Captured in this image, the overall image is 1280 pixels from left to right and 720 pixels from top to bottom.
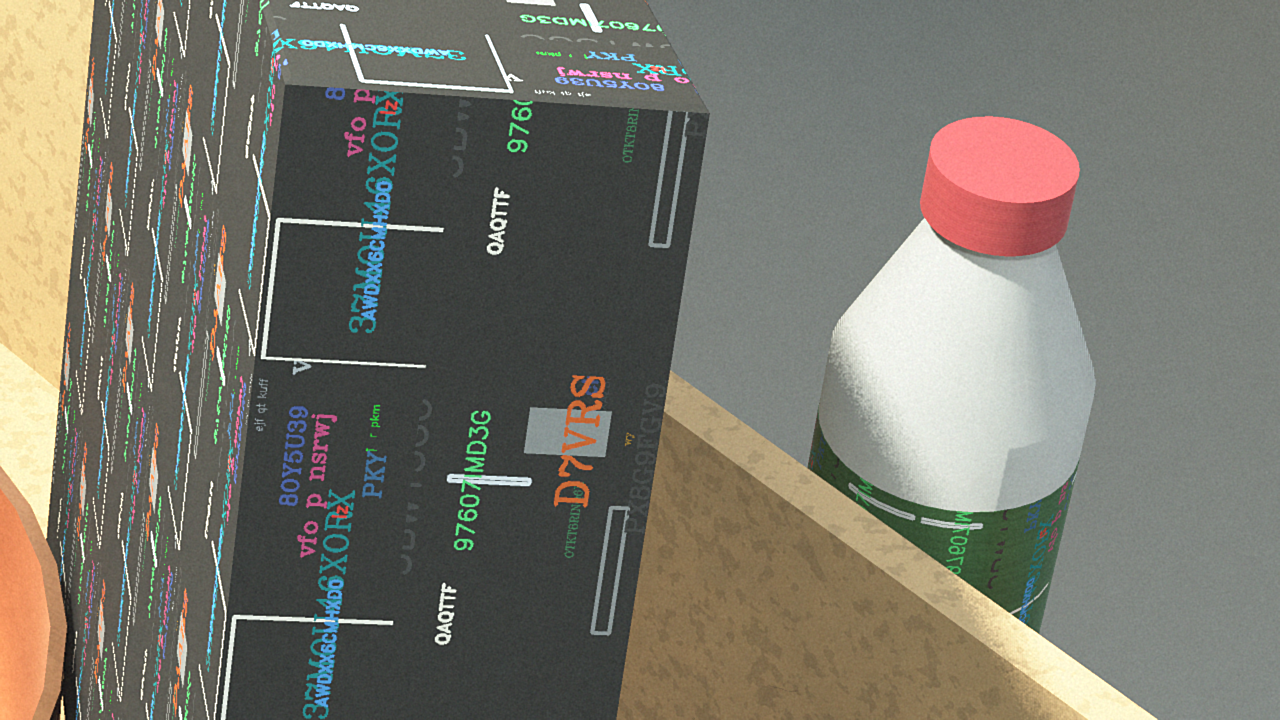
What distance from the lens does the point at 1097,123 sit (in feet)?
9.11

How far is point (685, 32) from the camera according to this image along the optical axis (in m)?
2.81

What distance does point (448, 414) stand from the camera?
1.657 ft

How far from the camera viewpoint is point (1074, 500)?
2.44 m

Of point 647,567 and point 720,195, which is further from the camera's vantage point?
point 720,195

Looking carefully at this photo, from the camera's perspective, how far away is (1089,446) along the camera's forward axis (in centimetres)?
248.1

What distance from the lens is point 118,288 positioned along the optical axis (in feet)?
2.23

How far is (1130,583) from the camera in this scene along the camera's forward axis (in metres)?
2.38

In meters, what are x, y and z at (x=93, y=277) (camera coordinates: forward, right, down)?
(0.730, -0.101, -0.015)

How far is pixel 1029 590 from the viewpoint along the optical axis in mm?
830

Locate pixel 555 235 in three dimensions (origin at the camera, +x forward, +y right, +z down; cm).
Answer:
(49.8, -1.1, -1.6)

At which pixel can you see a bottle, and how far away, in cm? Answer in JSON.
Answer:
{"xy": [969, 369], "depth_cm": 79.3}

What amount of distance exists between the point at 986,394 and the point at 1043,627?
5.115 feet

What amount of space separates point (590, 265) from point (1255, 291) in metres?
2.18

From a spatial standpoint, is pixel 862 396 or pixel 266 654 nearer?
pixel 266 654

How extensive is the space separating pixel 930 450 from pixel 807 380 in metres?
1.70

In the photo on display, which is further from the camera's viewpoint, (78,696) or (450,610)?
(78,696)

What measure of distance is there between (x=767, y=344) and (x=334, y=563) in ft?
6.63
